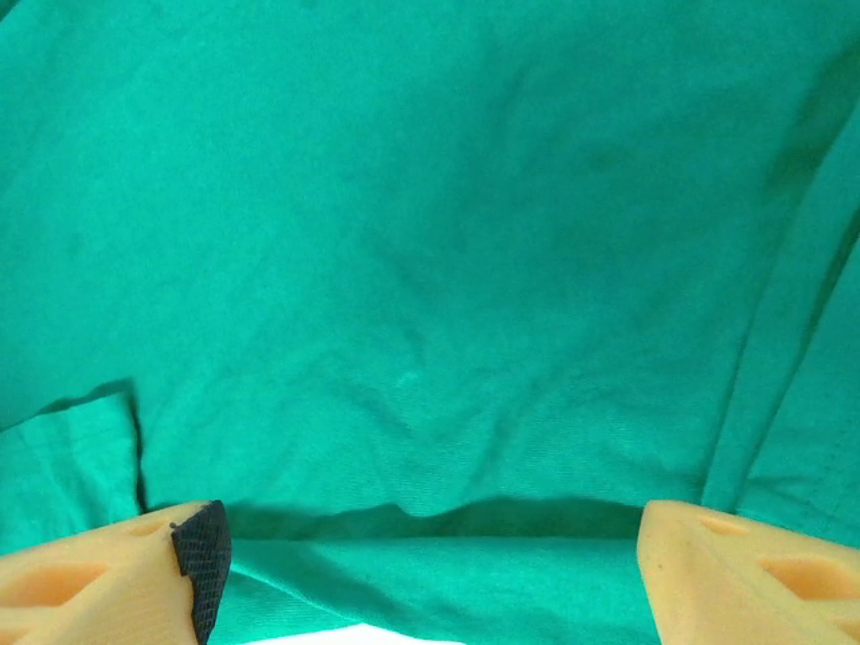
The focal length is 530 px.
> camera to the green cloth seen at (430, 336) distance pls
In cm, please. Roughly is fine. Number only.
19
